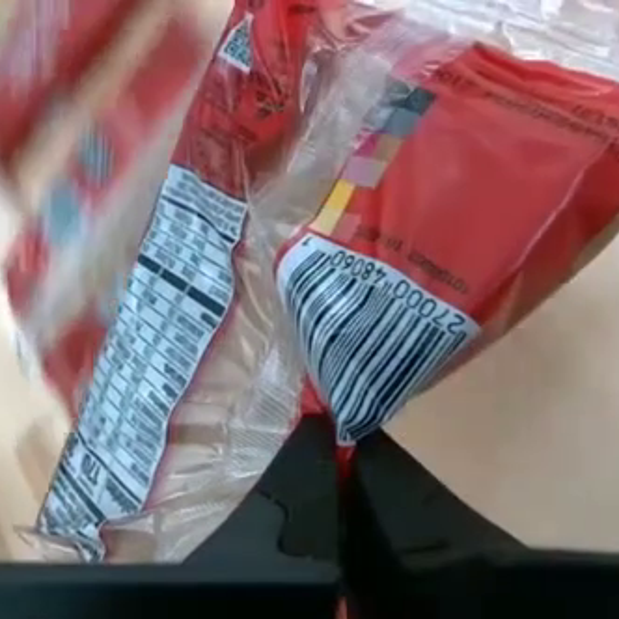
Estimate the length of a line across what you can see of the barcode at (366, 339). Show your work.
True size ~ 3.3 cm
Edge pixels: (284, 255), (415, 390)
Apparent size = sqrt((415 - 284)**2 + (390 - 255)**2) = 188 px
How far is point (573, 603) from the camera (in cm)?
3.4
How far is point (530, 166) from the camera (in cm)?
9.3
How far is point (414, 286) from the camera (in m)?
0.095
